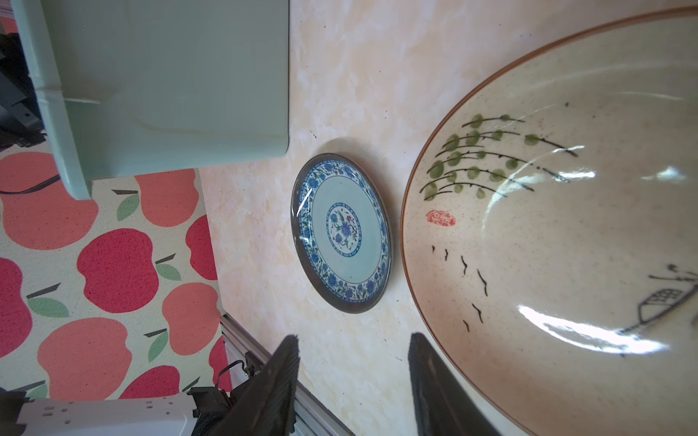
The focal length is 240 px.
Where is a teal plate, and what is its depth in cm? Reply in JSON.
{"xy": [341, 234], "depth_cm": 25.8}
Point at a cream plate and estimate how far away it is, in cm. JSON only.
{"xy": [566, 234], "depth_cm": 12.9}
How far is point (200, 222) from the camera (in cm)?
69.8
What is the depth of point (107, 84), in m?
0.177
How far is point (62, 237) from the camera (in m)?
0.519
